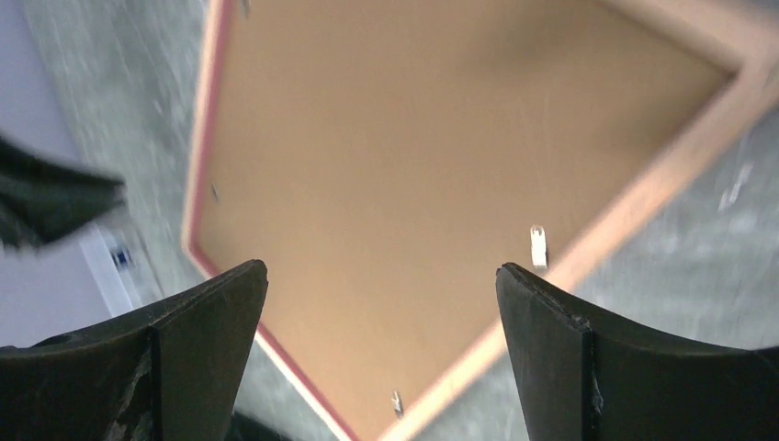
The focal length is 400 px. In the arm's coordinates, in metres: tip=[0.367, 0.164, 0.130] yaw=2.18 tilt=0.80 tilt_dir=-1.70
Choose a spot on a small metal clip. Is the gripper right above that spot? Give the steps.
Small metal clip: pixel (536, 230)
Going straight down, the gripper lands at: (505, 195)
Offset right in the image ≈ 0.021 m
Offset up in the image ≈ -0.017 m
Image right, in the arm's axes = (cos(yaw), sin(yaw)) = (cos(2.18), sin(2.18)) = (-0.572, 0.820)
Image up, in the arm's axes = (-sin(yaw), cos(yaw)) = (-0.820, -0.572)
Move = offset right × image right + offset up × image up = 0.021 × (-0.572, 0.820) + (-0.017) × (-0.820, -0.572) = (0.002, 0.027) m
Goal = tip + move = (0.367, 0.164) + (0.002, 0.027) = (0.369, 0.191) m
Length of the move = √(0.002² + 0.027²) = 0.027 m
Lined up (within 0.02 m)? 0.027 ≥ 0.02, so no
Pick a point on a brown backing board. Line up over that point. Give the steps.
Brown backing board: pixel (382, 231)
Going straight down, the gripper lands at: (505, 195)
Offset right in the image ≈ -0.091 m
Offset up in the image ≈ -0.044 m
Image right, in the arm's axes = (cos(yaw), sin(yaw)) = (cos(2.18), sin(2.18)) = (-0.572, 0.820)
Image up, in the arm's axes = (-sin(yaw), cos(yaw)) = (-0.820, -0.572)
Move = offset right × image right + offset up × image up = -0.091 × (-0.572, 0.820) + (-0.044) × (-0.820, -0.572) = (0.088, -0.049) m
Goal = tip + move = (0.367, 0.164) + (0.088, -0.049) = (0.455, 0.115) m
Length of the move = √(0.088² + (-0.049)²) = 0.101 m
Lined up before moving (within 0.02 m)? 0.101 ≥ 0.02, so no
